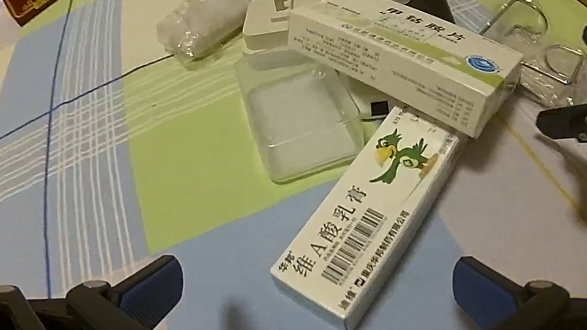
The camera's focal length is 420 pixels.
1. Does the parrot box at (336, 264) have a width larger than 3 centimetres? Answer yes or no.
yes
